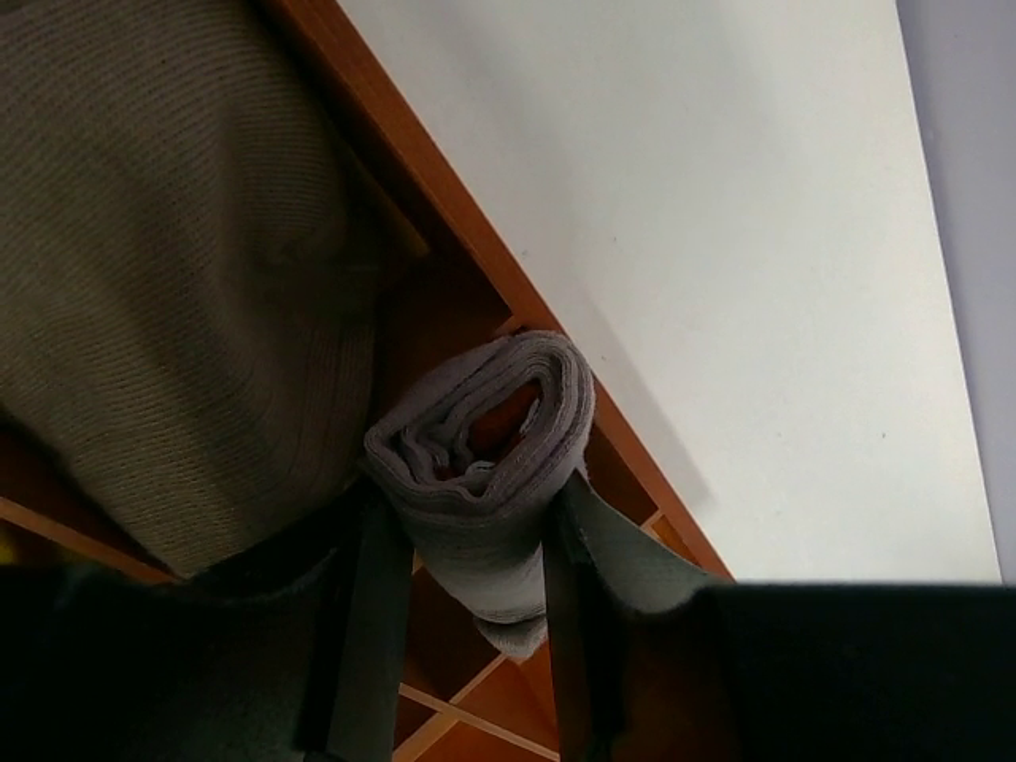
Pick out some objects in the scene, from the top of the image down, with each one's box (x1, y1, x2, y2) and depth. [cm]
brown ribbed cloth: [0, 0, 376, 576]; 8.3 cm
wooden drawer: [0, 0, 727, 762]; 17.4 cm

